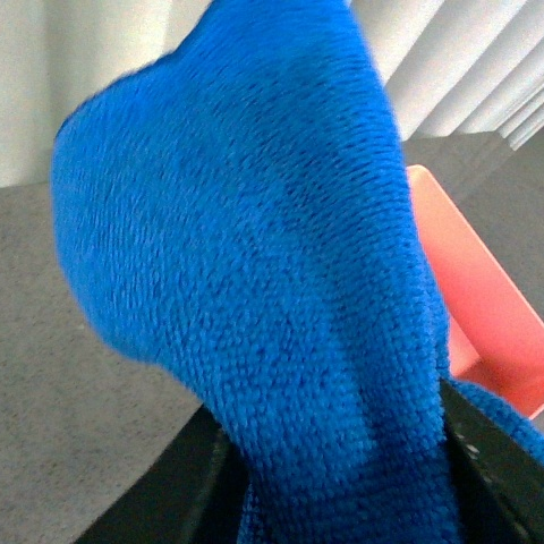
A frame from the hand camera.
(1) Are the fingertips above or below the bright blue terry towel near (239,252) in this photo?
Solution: below
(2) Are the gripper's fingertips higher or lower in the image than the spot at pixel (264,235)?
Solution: lower
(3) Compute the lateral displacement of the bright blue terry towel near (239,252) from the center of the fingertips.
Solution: left 17 millimetres
